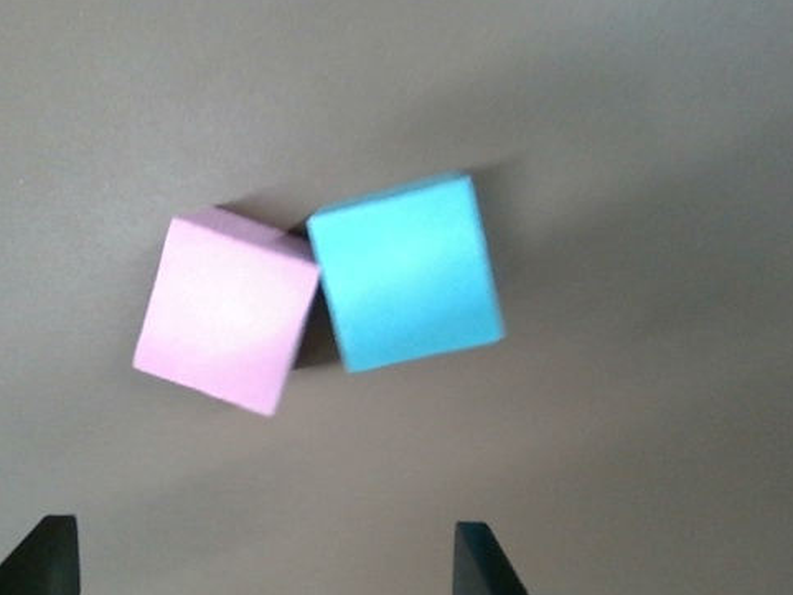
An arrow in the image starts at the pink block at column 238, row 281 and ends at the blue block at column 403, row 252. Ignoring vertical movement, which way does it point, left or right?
Right
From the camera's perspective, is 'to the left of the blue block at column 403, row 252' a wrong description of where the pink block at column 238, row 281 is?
No
